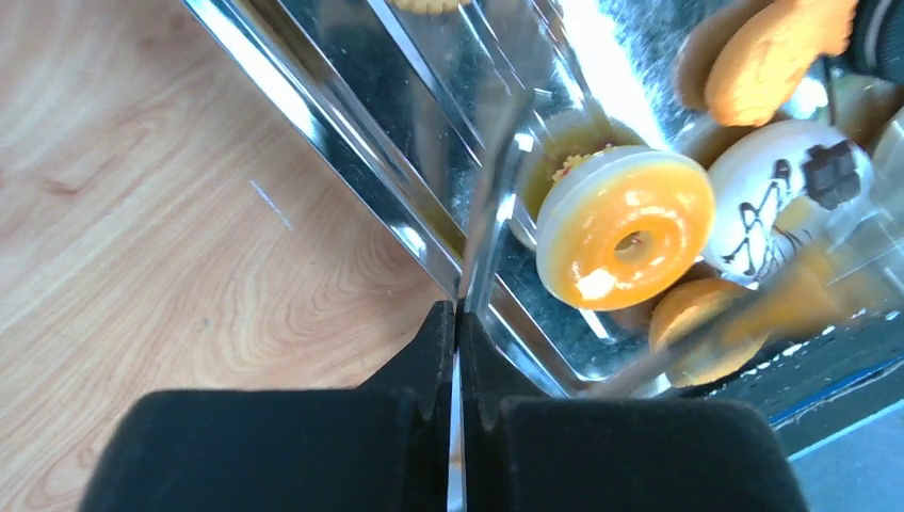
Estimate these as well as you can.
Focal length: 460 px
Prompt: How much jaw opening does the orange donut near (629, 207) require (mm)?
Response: Just about 67 millimeters.

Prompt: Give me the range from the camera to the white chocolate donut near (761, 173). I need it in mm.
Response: Its depth is about 167 millimeters.

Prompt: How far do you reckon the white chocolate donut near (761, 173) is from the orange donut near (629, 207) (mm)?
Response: About 56 millimeters.

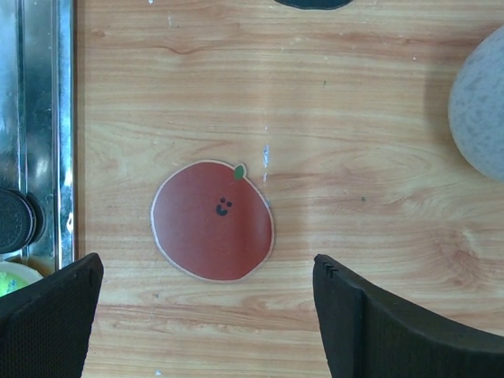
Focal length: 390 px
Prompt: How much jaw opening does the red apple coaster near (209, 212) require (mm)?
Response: Just about 81 millimeters.

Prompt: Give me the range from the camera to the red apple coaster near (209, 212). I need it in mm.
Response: Its depth is about 272 millimeters.

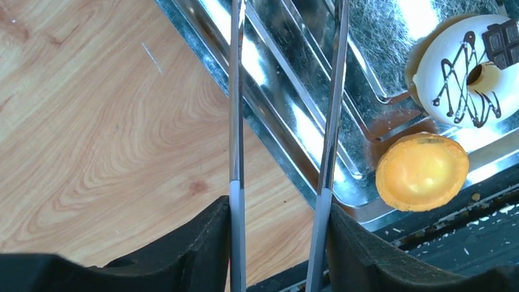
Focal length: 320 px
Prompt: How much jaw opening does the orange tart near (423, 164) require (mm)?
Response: Just about 62 millimeters.

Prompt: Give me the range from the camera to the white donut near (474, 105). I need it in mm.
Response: Its depth is about 192 millimeters.

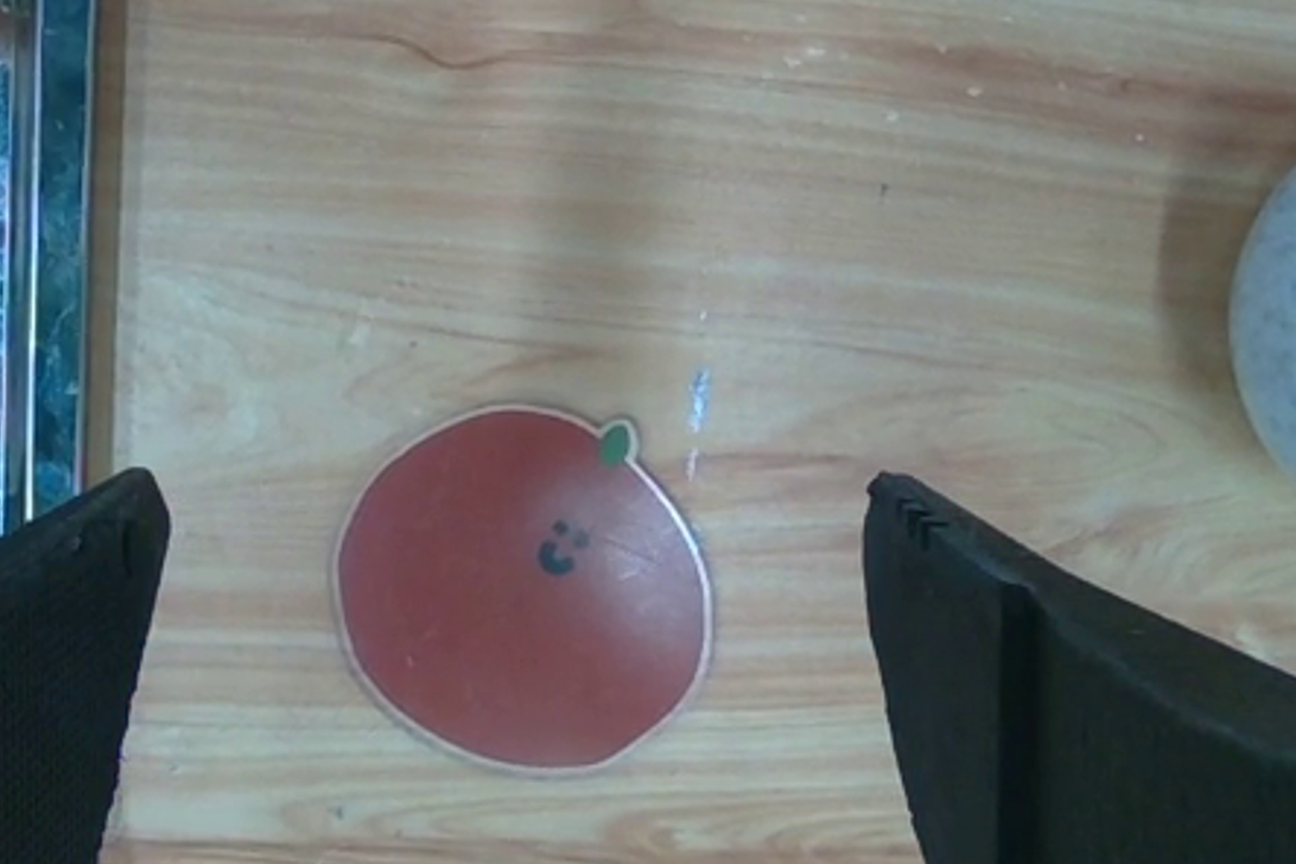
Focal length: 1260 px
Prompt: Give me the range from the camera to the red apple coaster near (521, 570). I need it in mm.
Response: Its depth is about 283 millimeters.

